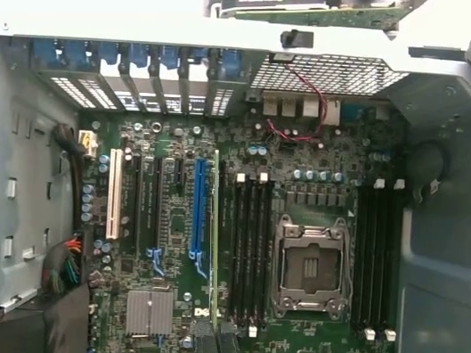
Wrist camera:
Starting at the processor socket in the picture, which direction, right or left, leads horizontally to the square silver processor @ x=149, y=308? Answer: Left.
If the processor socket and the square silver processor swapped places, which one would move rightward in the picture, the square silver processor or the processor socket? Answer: The square silver processor.
